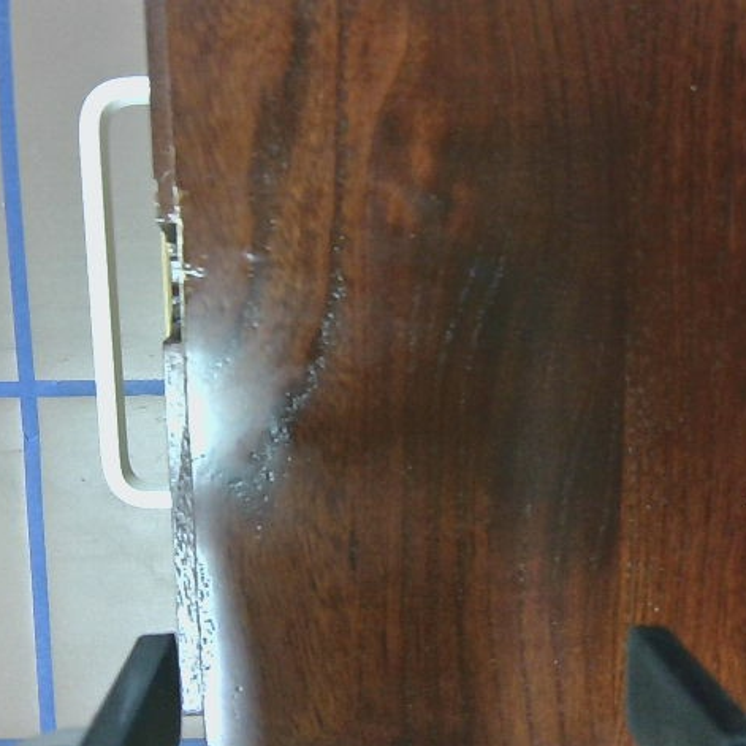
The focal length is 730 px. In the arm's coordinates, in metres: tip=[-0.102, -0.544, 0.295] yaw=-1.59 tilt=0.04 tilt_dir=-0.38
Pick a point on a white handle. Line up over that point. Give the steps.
White handle: pixel (130, 91)
Where the gripper would land: (375, 534)
Error right in the image ≈ -0.087 m
Error up in the image ≈ 0.159 m
Image right, in the arm's axes = (cos(yaw), sin(yaw)) = (cos(-1.59), sin(-1.59)) = (-0.019, -1.000)
Image up, in the arm's axes = (-sin(yaw), cos(yaw)) = (1.000, -0.019)
Move = error right × image right + error up × image up = -0.087 × (-0.019, -1.000) + 0.159 × (1.000, -0.019) = (0.161, 0.084) m
New position = tip + move = (-0.102, -0.544) + (0.161, 0.084) = (0.059, -0.460) m
Distance to move = √(0.161² + 0.084²) = 0.182 m
Lined up before moving (within 0.02 m)? 0.182 ≥ 0.02, so no
